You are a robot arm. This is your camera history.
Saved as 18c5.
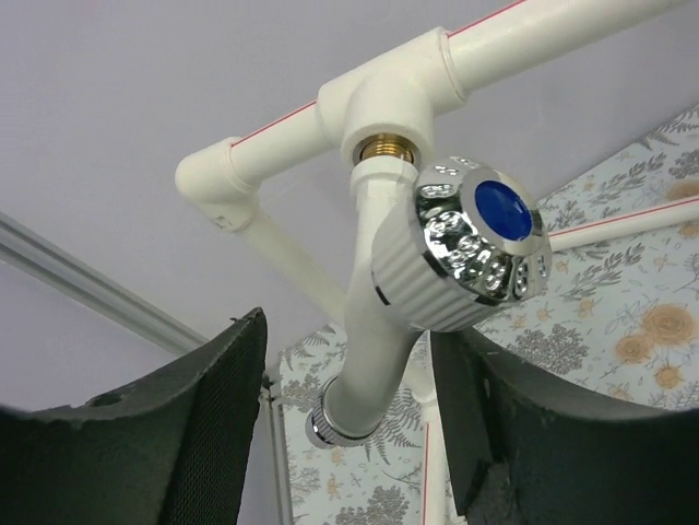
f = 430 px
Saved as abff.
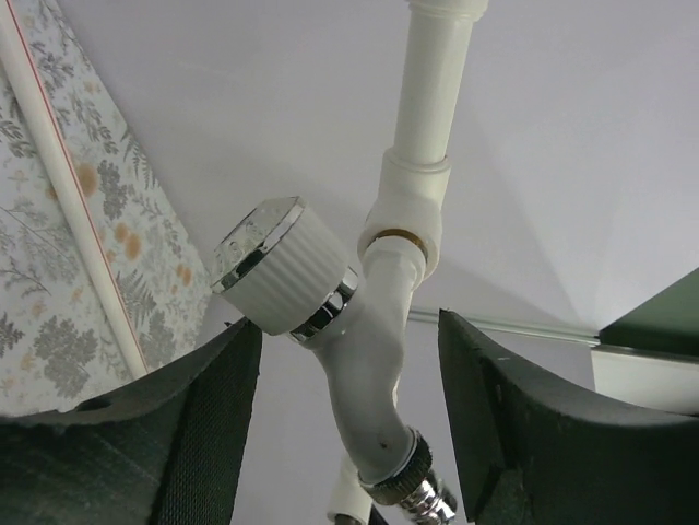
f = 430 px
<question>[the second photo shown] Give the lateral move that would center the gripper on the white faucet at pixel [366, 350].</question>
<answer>Roughly 0.2 inches to the right for the white faucet at pixel [366, 350].</answer>
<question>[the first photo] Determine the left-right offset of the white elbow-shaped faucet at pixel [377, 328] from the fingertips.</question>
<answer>I'd say 0.3 inches to the right.</answer>
